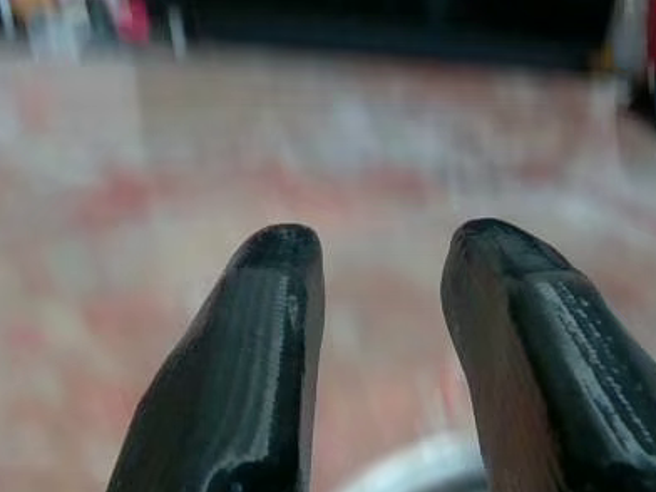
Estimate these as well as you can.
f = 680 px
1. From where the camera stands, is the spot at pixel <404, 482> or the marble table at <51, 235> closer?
Closer: the spot at pixel <404, 482>
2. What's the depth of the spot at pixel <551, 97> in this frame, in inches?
Roughly 31.2 inches.
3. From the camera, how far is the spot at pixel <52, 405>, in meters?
It's about 0.282 meters away.
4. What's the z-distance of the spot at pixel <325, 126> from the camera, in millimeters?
About 611 millimeters.
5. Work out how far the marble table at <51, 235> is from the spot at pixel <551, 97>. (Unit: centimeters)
About 60.3 centimeters, straight-line.
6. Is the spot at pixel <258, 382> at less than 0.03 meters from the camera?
no
